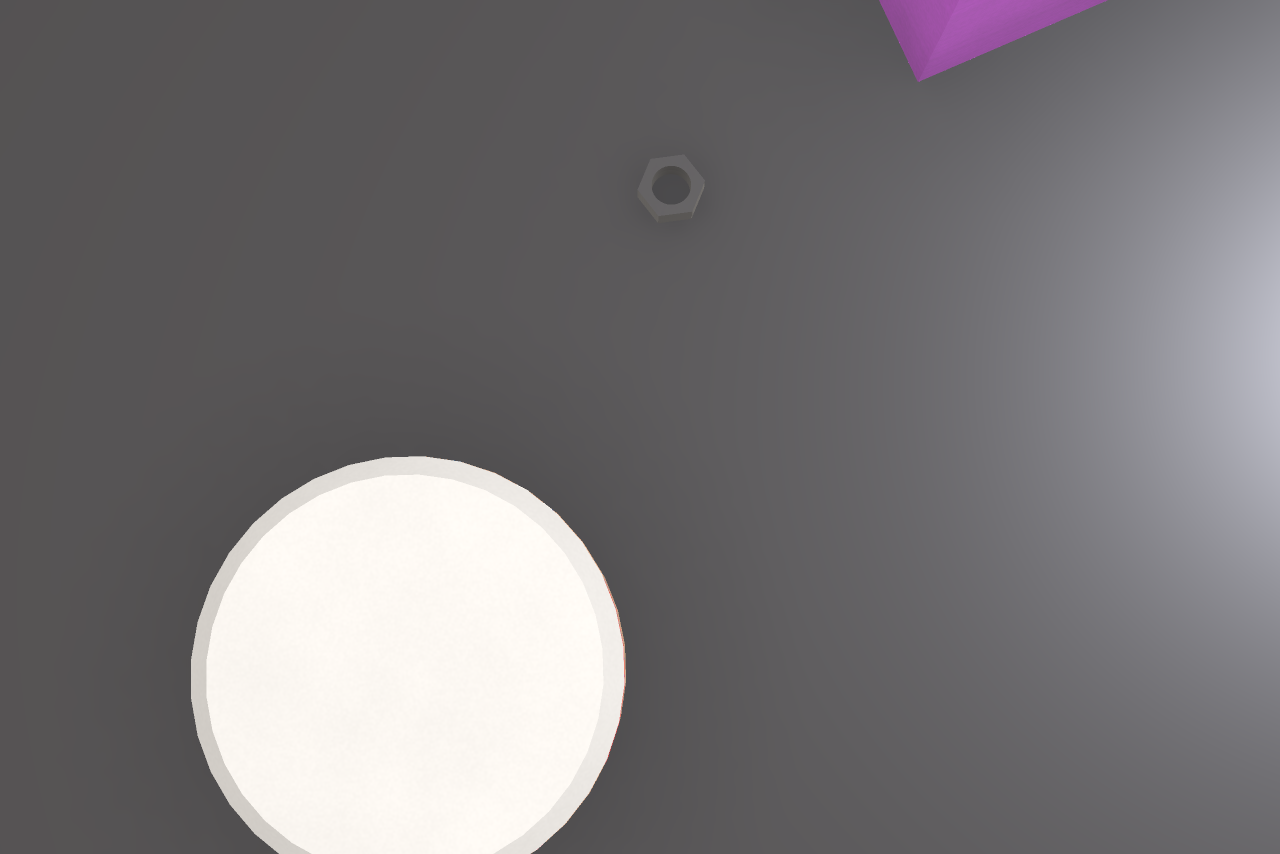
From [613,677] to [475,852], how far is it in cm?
4.2

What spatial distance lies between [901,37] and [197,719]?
0.682 feet

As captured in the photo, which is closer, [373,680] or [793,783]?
[373,680]

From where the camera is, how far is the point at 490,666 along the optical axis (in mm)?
331

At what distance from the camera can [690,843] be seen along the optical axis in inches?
14.23

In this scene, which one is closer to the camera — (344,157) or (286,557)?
(286,557)

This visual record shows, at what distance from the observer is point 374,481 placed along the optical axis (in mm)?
335

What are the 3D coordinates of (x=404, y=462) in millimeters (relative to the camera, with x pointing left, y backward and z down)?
(47, -339, 7)

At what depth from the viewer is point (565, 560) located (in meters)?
0.333

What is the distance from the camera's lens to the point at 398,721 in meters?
0.330

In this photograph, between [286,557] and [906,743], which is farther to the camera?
[906,743]

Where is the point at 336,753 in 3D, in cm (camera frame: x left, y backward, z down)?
(5.8, -32.9, 6.3)

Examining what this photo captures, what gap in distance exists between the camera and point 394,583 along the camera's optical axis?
33.3 cm

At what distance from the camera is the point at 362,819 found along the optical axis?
32.8cm

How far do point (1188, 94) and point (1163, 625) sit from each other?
0.386 ft

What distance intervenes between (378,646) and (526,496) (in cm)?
4.1

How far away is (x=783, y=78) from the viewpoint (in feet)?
1.250
